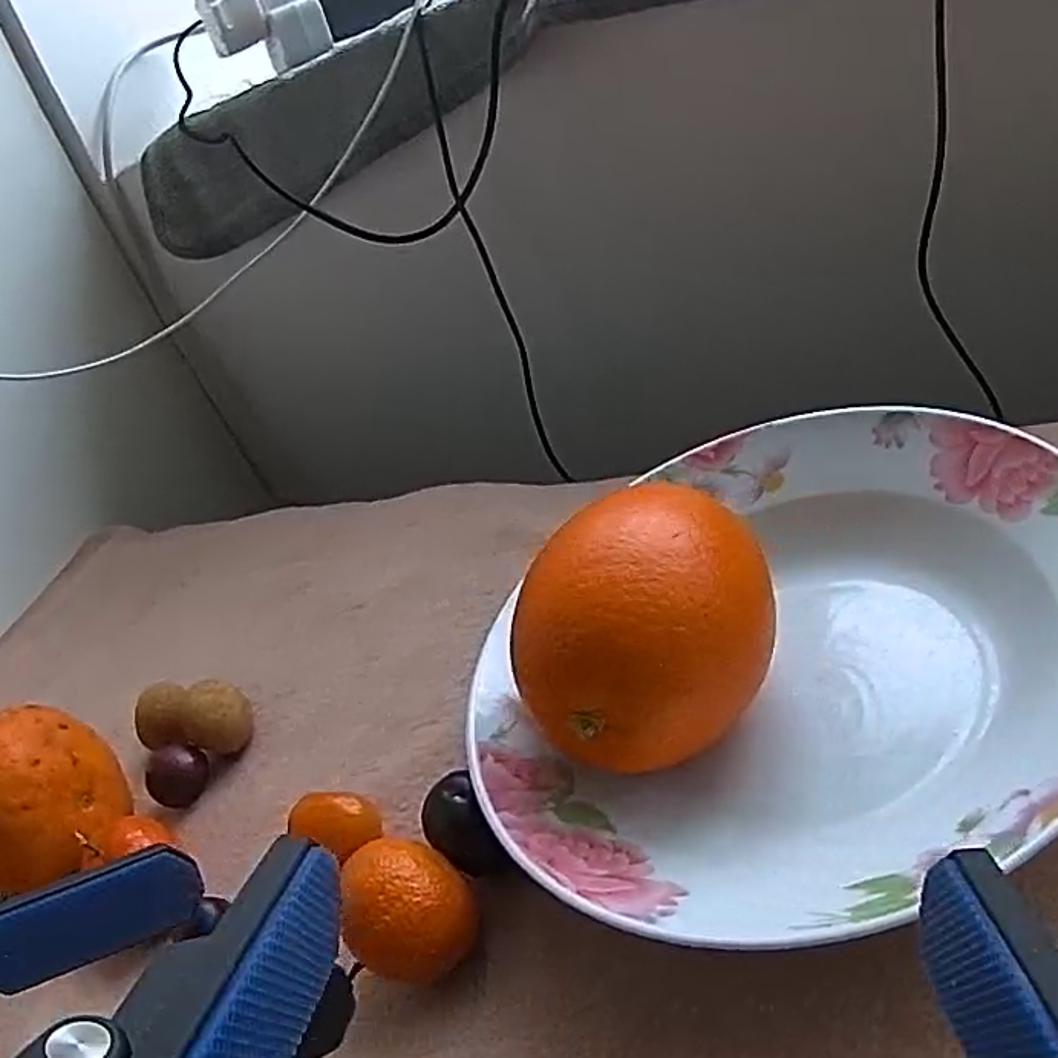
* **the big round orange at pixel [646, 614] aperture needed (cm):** 6.0
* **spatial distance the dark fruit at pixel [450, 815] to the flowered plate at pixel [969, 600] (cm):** 14.9
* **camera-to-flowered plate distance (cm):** 24.4
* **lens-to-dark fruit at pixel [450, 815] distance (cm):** 23.5
